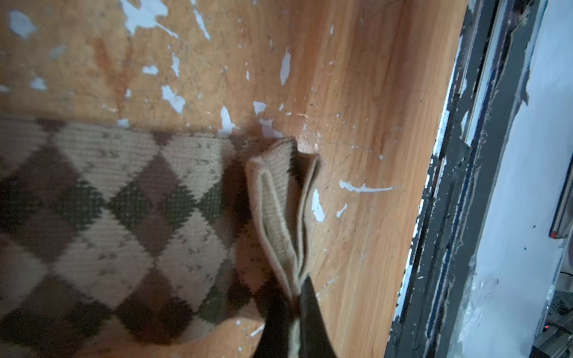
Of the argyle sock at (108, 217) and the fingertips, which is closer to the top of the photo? the argyle sock at (108, 217)
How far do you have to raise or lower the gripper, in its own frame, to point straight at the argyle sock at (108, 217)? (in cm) 4.2 up
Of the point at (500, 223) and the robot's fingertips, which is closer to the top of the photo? the point at (500, 223)
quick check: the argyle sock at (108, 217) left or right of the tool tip left
